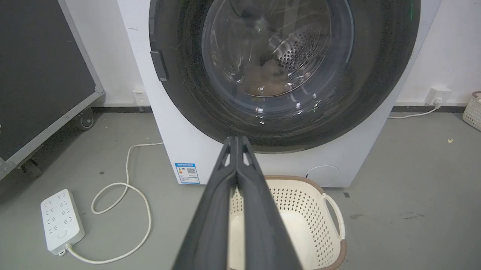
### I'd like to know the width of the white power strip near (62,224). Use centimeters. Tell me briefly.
The white power strip near (62,224): about 11 cm.

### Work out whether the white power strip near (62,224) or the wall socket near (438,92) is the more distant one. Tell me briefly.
the wall socket

